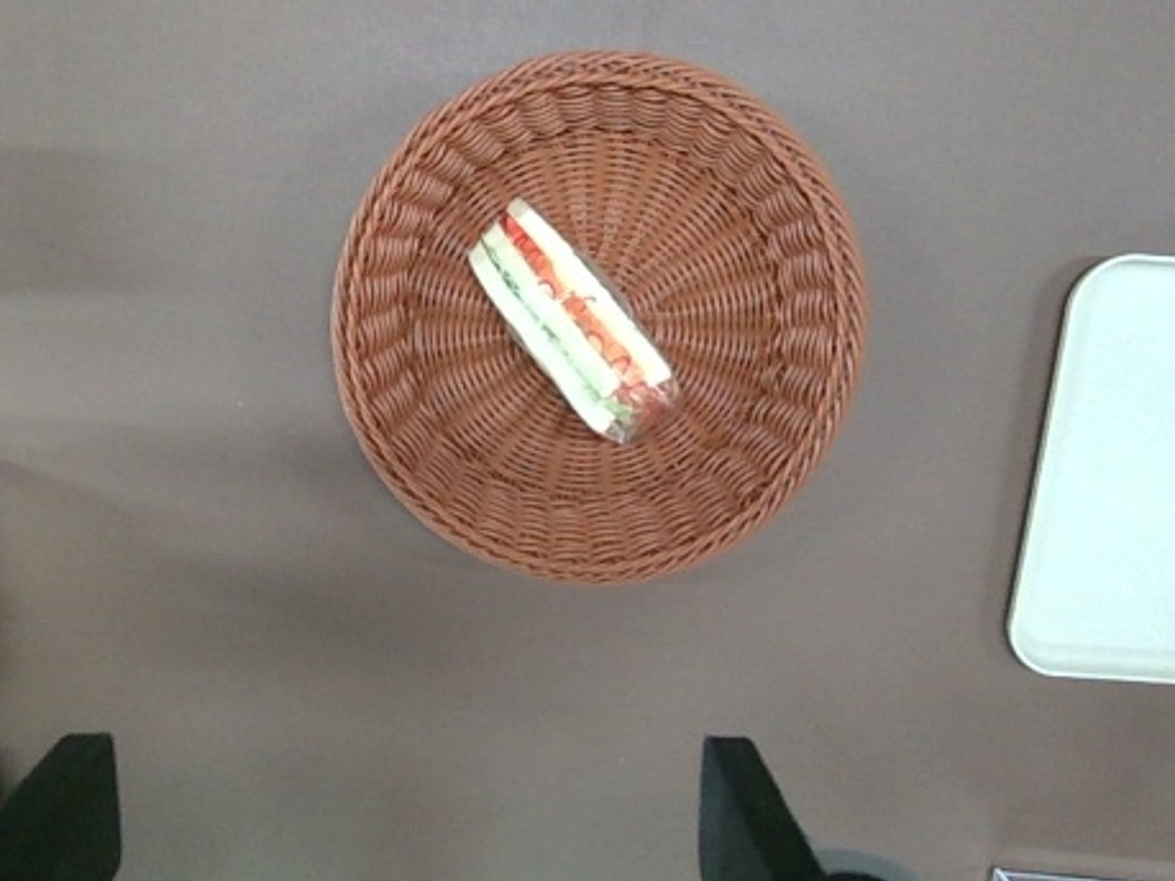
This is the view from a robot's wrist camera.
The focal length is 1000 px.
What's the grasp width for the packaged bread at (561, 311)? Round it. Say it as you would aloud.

five centimetres

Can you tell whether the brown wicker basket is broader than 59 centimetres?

nope

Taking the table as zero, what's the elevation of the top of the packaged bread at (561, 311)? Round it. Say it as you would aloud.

thirteen centimetres

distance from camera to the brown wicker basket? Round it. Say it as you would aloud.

fifty-eight centimetres

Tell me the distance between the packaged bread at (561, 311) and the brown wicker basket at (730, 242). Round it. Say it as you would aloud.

thirteen centimetres

